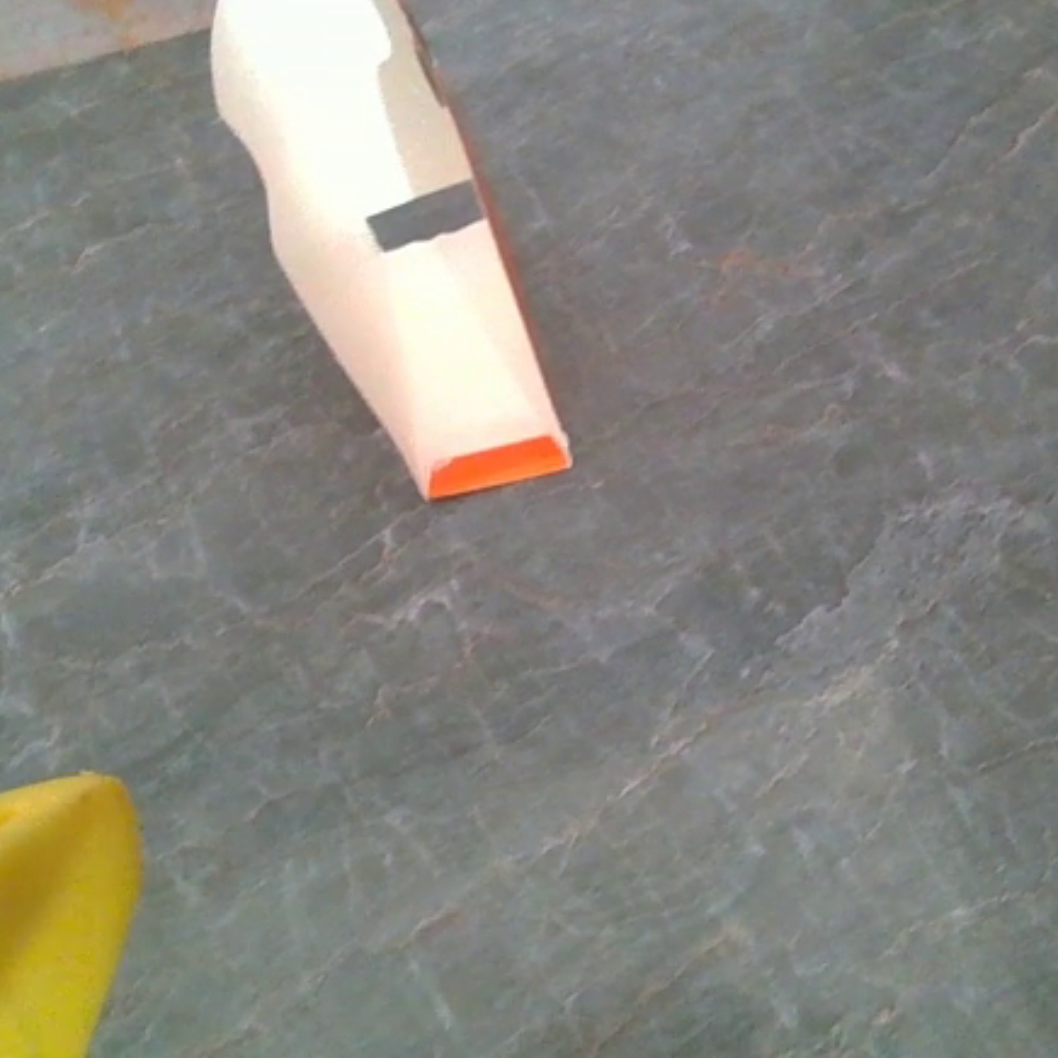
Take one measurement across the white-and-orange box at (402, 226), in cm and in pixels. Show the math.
True size: about 6.4 cm
Endpoints: (284, 272), (483, 195)
Size in pixels = sqrt((483 - 284)^2 + (272 - 195)^2) = 213 px
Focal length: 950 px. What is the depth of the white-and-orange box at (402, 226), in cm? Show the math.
Depth = focal length * true size / size in pixels = 950 * 6.4 / 213 = 28.5 cm
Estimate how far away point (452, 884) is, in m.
0.274
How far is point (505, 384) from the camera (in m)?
0.303
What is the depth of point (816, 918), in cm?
26.1
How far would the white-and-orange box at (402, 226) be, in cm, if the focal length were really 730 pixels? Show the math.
Depth = focal length * true size / size in pixels = 730 * 6.4 / 213 = 21.9 cm
